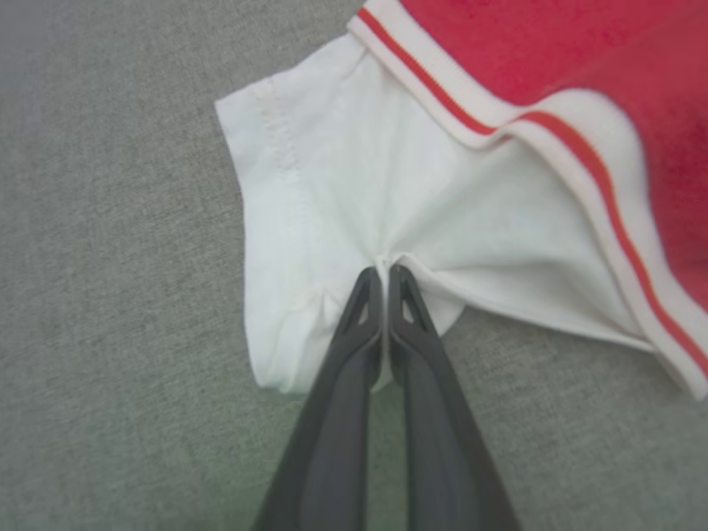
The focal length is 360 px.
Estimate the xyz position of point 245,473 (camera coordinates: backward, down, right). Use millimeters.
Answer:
(-103, 58, -30)

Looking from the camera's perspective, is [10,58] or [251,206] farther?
[10,58]

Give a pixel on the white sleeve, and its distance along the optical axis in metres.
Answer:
(313, 185), 0.112 metres

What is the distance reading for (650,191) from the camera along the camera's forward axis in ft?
0.27

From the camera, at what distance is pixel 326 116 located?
11.5 cm

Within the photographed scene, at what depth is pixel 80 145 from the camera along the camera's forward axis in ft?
0.45

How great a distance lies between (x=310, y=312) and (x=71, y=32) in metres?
0.18

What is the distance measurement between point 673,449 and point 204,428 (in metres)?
0.12

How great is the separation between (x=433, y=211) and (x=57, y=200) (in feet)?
0.45

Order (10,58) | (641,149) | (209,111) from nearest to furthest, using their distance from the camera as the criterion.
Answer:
1. (641,149)
2. (209,111)
3. (10,58)

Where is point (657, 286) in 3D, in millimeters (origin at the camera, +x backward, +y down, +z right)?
(-85, 5, 75)

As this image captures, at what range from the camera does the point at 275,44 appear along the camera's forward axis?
0.13 m

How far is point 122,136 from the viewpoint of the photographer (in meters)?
0.13

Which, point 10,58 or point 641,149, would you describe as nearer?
point 641,149

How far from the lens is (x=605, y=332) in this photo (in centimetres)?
8.8

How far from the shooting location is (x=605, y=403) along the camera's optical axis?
89 mm

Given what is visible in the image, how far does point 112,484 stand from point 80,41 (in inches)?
6.93

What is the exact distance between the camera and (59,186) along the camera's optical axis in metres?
0.14
